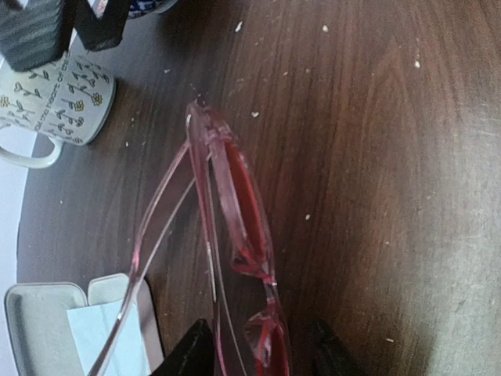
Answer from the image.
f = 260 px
* **fingertip centering move for the mug located at column 61, row 99 (inches):** left: 6.7, up: 3.6
* **remaining stroke from the jaw tips to the mug located at column 61, row 99 (inches):** 5.0
* **wrist-cam vertical offset from the gripper axis to the light blue cloth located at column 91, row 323 (inches):** down: 2.5
* **approach-axis distance from the fingertips to the light blue cloth (inches):** 1.5
